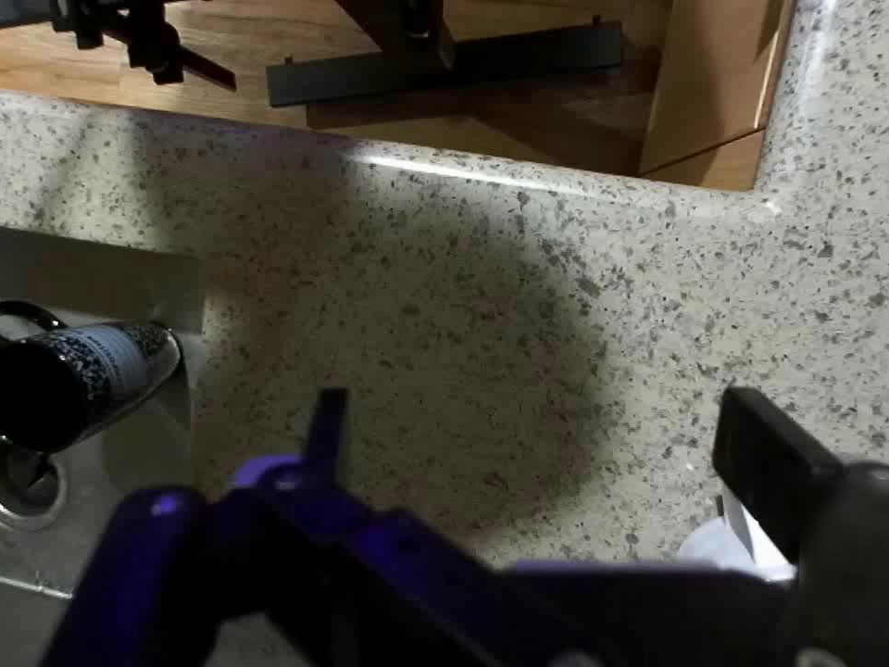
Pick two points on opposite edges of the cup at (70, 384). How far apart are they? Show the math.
True span ≈ 9.2 cm
Endpoints: (60, 450), (80, 327)
Span in pixels = √((80 - 60)² + (450 - 327)²) = 125 px
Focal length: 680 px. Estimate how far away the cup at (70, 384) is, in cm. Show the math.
Distance = focal length · true span / span in pixels = 680 · 9.2 / 125 = 50.0 cm
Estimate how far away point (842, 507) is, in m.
0.101
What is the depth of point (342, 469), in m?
0.134
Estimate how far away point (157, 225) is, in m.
0.453
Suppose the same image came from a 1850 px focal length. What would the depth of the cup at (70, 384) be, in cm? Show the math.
Distance = focal length · true span / span in pixels = 1850 · 9.2 / 125 = 136.2 cm
